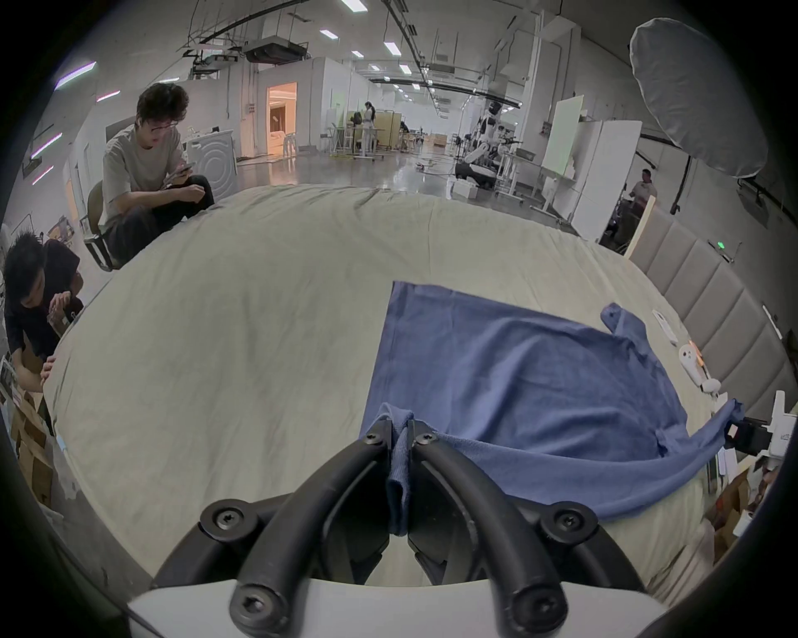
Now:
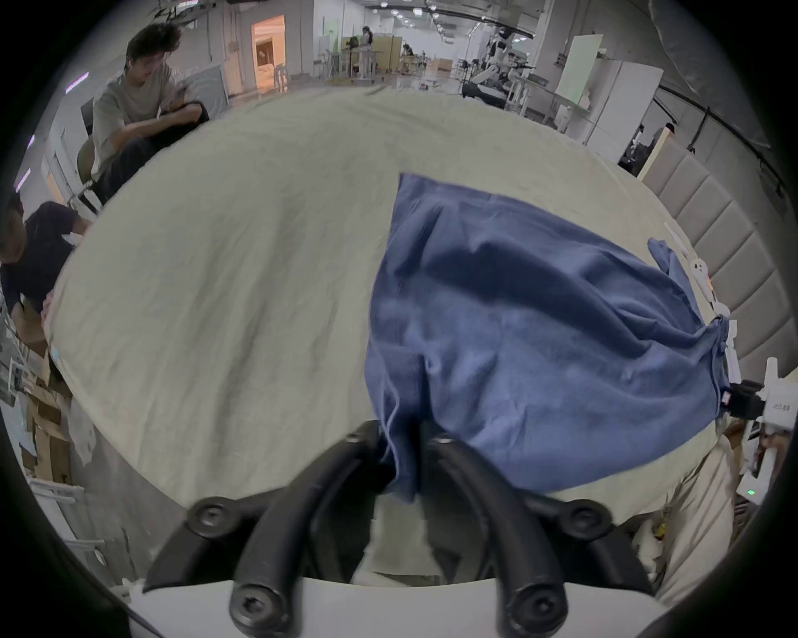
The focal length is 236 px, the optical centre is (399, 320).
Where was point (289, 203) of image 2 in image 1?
[270, 399]
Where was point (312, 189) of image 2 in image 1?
[292, 381]
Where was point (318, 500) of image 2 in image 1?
on the gripper
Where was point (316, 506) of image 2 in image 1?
on the gripper
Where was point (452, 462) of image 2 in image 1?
on the gripper
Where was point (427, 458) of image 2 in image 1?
on the gripper
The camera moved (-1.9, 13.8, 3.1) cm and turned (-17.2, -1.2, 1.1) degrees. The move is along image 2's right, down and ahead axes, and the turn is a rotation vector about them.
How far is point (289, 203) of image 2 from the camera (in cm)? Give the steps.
In image 1: (270, 399)
Lens distortion: too large to triangulate
Depth ≈ 20.7 cm
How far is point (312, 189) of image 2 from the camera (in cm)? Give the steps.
In image 1: (292, 381)
Lens distortion: too large to triangulate
Depth ≈ 22.1 cm
